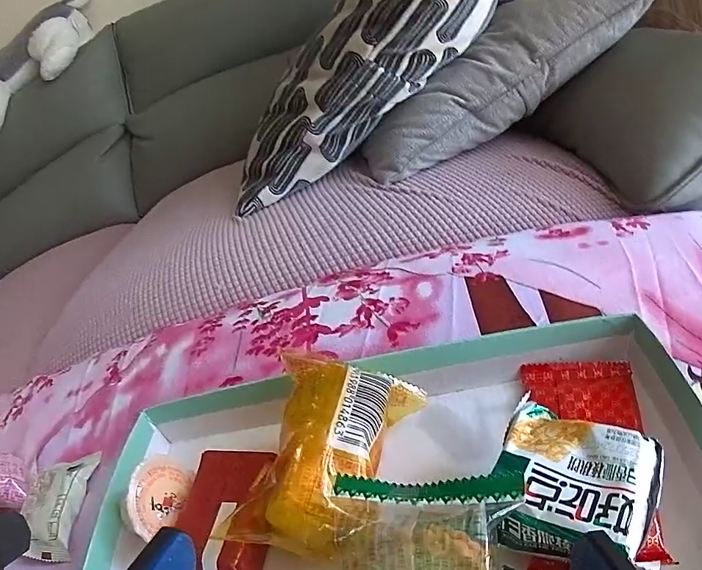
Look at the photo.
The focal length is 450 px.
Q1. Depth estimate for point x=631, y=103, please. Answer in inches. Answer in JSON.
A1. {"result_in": 15.0}

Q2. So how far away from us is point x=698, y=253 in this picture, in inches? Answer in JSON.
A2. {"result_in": 10.9}

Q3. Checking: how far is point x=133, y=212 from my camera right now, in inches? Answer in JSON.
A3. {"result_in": 37.0}

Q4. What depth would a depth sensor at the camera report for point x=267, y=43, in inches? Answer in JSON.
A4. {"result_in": 34.1}

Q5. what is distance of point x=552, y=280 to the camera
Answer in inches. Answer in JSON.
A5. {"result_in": 11.2}

